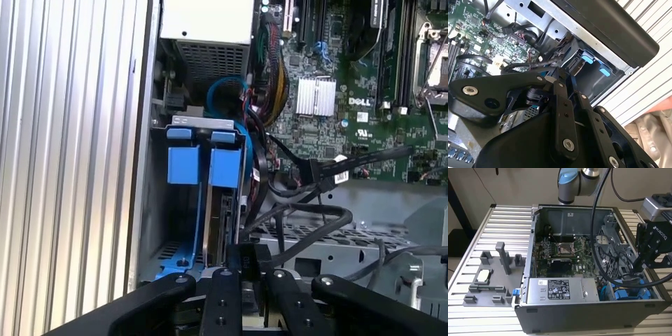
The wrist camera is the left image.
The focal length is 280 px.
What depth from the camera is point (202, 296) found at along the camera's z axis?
10.5 cm

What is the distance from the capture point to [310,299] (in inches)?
3.51

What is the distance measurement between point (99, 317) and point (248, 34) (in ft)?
0.59

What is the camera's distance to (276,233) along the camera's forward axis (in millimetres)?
267

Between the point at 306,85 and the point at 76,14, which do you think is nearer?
the point at 306,85

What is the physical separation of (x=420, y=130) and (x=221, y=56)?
0.879 feet

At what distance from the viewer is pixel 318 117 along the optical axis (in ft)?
1.07

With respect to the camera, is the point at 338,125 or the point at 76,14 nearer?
the point at 338,125

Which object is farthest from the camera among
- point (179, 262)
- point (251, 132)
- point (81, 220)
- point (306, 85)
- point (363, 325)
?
point (81, 220)

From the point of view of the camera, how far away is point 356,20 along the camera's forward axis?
11.27 inches

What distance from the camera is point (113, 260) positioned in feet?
1.16

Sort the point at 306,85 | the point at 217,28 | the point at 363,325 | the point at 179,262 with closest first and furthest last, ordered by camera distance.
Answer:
1. the point at 363,325
2. the point at 217,28
3. the point at 179,262
4. the point at 306,85

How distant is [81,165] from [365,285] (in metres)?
0.34

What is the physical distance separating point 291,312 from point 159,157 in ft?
0.55

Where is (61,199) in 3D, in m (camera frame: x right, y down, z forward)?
(-0.210, 0.037, 0.354)

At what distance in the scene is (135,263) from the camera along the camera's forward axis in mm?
186

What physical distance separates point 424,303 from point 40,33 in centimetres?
52.8

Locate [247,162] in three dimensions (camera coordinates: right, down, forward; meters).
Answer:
(0.021, -0.007, 0.242)

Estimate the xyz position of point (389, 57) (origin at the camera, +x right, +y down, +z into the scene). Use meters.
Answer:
(0.186, -0.128, 0.309)

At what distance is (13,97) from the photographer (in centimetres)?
35.7

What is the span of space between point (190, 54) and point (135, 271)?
6.35 inches

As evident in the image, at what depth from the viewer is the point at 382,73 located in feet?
1.05

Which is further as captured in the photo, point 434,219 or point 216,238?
point 434,219
